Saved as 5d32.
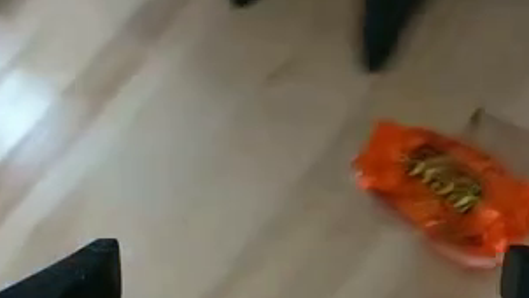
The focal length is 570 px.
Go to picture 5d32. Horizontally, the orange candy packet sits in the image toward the right.
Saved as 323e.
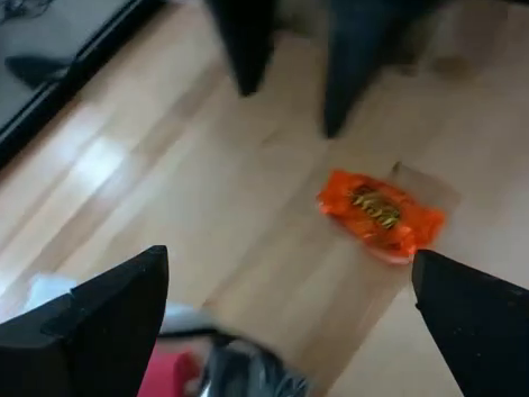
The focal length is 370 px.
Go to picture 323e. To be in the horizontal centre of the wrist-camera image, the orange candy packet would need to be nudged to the left.
